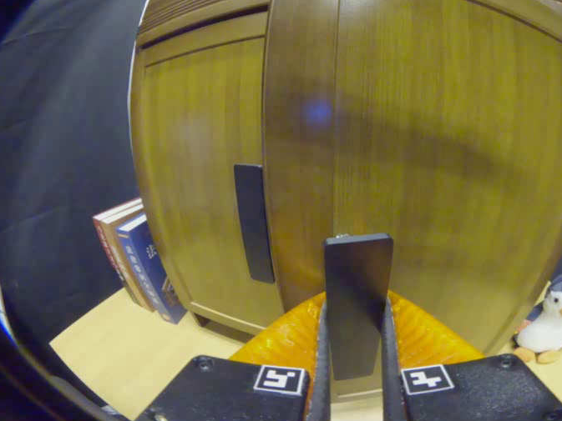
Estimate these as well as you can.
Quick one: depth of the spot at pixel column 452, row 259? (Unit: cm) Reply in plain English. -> The spot at pixel column 452, row 259 lies at roughly 12.1 centimeters from the camera.
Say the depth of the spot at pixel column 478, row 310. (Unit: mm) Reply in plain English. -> The estimated depth of the spot at pixel column 478, row 310 from the camera is 138 millimeters.
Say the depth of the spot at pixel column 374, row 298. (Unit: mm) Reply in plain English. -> Relative to the camera, the spot at pixel column 374, row 298 sits at a depth of 123 millimeters.
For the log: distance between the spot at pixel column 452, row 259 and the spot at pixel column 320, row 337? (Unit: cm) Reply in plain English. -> The actual distance between the spot at pixel column 452, row 259 and the spot at pixel column 320, row 337 is close to 8.5 centimeters.
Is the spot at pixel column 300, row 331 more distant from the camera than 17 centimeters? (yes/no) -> No
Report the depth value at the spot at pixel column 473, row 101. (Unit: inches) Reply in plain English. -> Seen from the camera, the spot at pixel column 473, row 101 lies at a depth of 3.6 inches.
